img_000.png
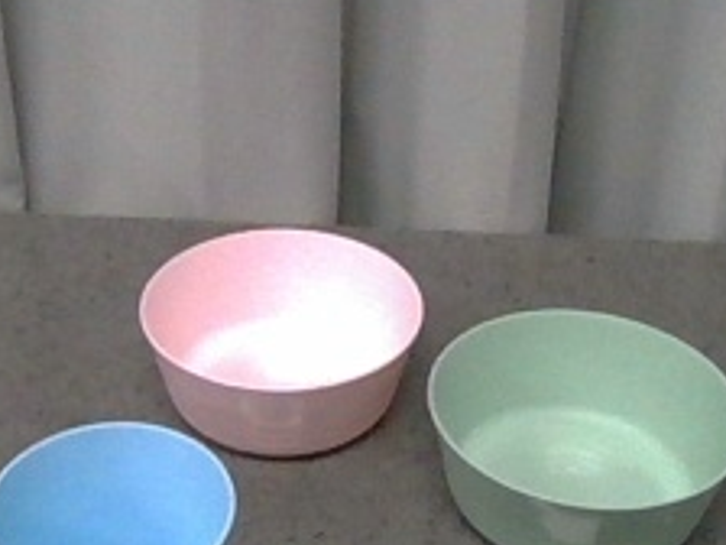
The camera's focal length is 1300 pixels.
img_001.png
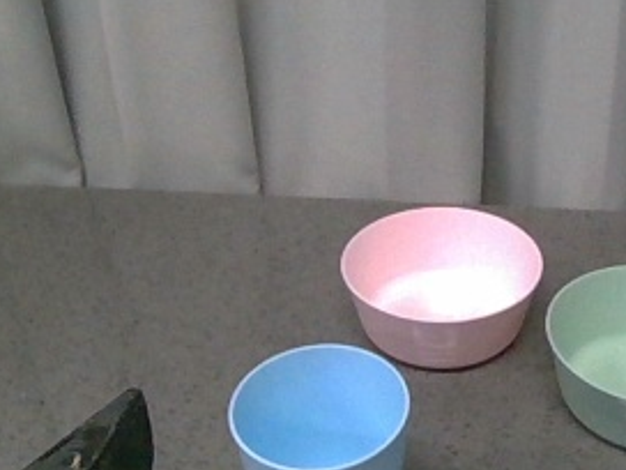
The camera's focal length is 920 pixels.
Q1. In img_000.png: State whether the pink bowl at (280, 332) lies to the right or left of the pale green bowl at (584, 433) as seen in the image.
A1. left

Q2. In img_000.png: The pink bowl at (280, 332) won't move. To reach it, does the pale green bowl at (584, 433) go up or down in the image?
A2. up

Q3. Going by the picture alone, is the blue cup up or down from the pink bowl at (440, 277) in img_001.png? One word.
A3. down

